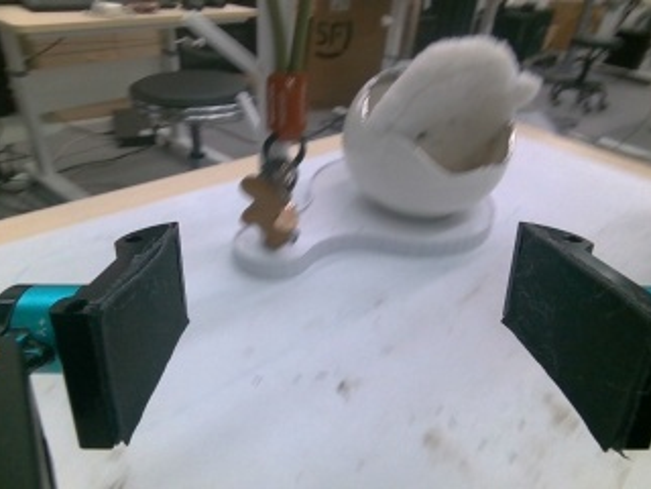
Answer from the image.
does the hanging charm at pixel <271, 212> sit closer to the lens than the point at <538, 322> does no
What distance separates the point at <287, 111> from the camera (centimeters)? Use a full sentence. In this image, the depth of the point at <287, 111> is roughly 26.1 centimeters.
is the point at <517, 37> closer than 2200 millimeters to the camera no
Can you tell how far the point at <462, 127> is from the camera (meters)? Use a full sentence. The point at <462, 127> has a depth from the camera of 0.332 meters.
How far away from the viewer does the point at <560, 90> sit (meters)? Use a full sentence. The point at <560, 90> has a depth from the camera of 3.527 meters.
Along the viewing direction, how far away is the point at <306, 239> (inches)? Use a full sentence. The z-distance from the camera to the point at <306, 239> is 13.2 inches.
